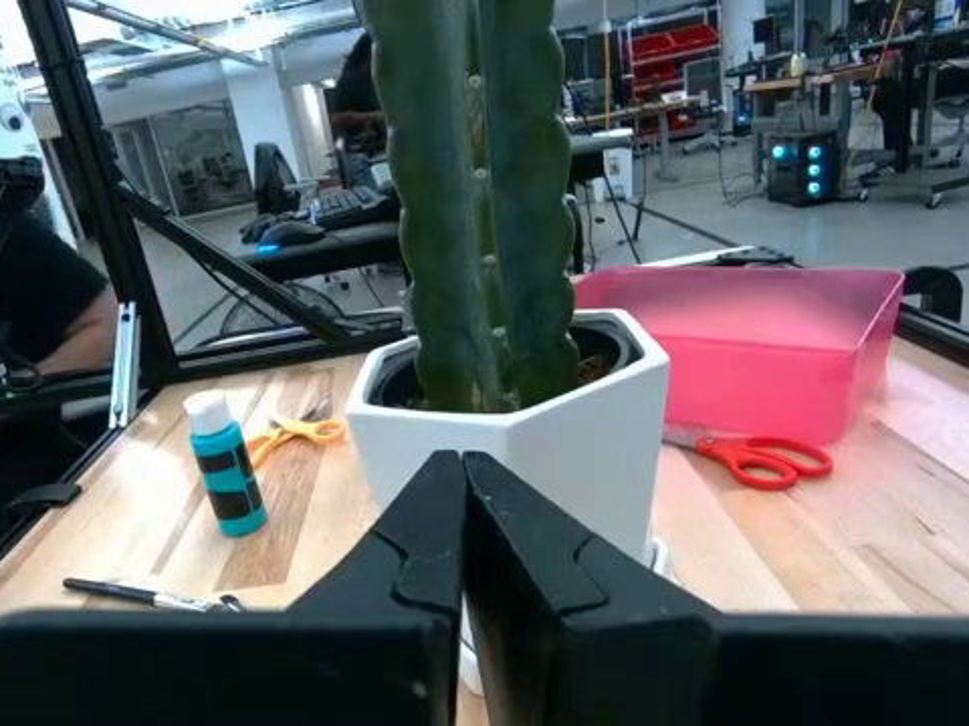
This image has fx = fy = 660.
From the camera's view, is the claim 'the scissors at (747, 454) is not right of the cactus' mistaken?
Answer:
yes
Which direction, right or left, should a viewer glance to move from the small paint bottle at (219, 442) over to the scissors in this picture?
Answer:
right
If you ran a tape measure from the lens to each object, which of the scissors or the cactus would give the smaller reading?
Answer:
the cactus
Which way, leftward or rightward in the camera's view, must the cactus be slid to knock into the small paint bottle at (219, 442)?
Answer:
leftward
Would the lens need a longer focus distance for the scissors than for the cactus?
Answer:
yes
